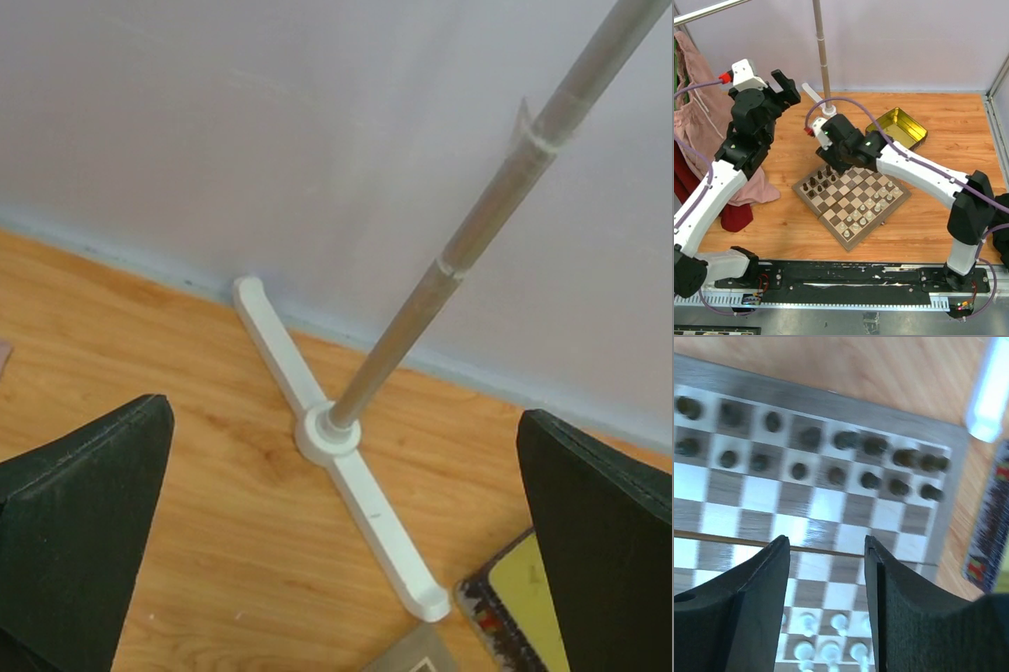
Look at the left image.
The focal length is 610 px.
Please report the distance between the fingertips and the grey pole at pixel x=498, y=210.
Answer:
Roughly 23.6 centimetres.
